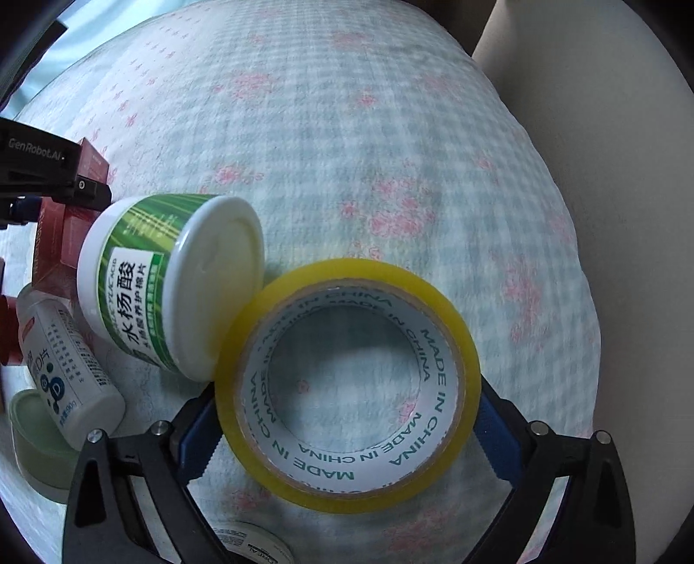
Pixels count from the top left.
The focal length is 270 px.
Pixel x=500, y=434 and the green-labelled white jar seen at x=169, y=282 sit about 11.4 centimeters from each other.
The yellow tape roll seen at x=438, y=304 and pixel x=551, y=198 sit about 18.6 centimeters from each other.
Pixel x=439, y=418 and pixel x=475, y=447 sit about 5.1 centimeters from each other.
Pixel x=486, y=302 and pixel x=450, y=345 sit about 5.7 centimeters from each other.
